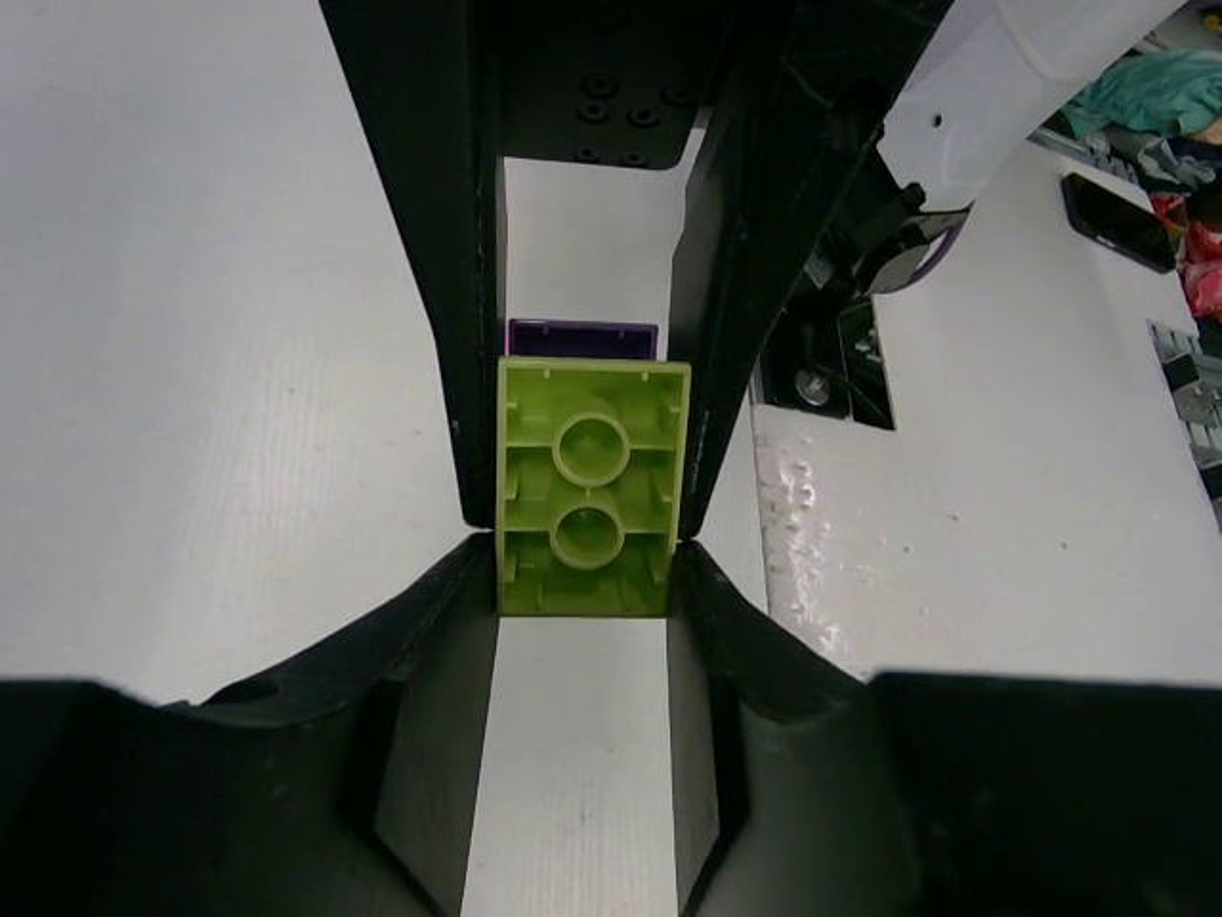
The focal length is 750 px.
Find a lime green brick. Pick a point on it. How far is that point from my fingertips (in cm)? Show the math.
Where the fingertips would meet: pixel (576, 555), depth ≈ 14.9 cm
Lime green brick: pixel (592, 430), depth ≈ 12.6 cm
Ahead = object depth − fingertip depth = 12.6 − 14.9 = -2.3 cm
Right of the fingertips ≈ 0.4 cm
Down from the fingertips ≈ -2.3 cm
Distance = √(ahead² + right² + down²) = √((-2.3)² + 0.4² + (-2.3)²) = 3.3 cm
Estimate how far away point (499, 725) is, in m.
0.371
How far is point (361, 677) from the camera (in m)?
0.080
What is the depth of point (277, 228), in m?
0.424
